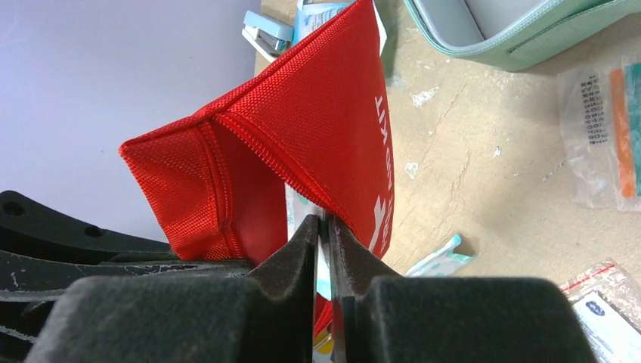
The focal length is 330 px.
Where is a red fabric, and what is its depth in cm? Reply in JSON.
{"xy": [295, 130], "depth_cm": 11.6}
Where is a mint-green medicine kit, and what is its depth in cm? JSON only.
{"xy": [506, 34], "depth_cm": 17.5}
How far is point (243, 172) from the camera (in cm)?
12.7
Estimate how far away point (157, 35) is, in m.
0.456
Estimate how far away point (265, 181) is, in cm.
14.2
